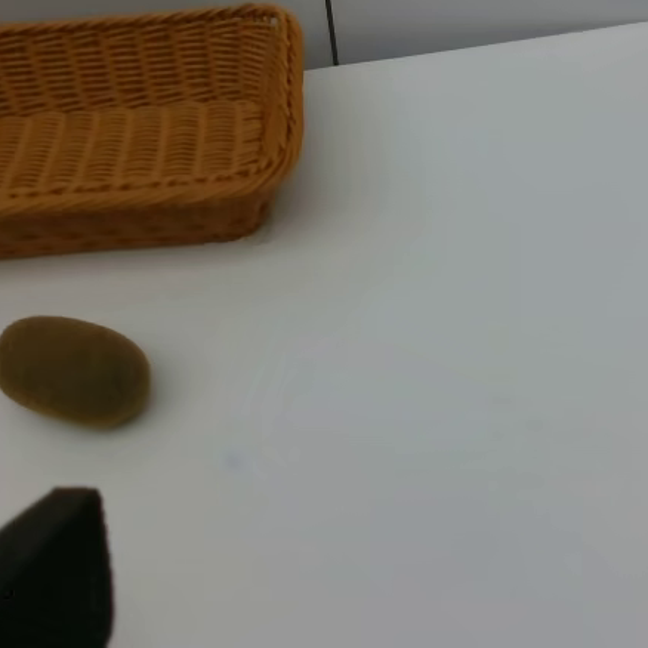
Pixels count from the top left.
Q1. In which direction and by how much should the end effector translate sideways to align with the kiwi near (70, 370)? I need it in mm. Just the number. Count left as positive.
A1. 157

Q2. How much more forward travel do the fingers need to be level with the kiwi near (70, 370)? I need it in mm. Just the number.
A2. 286

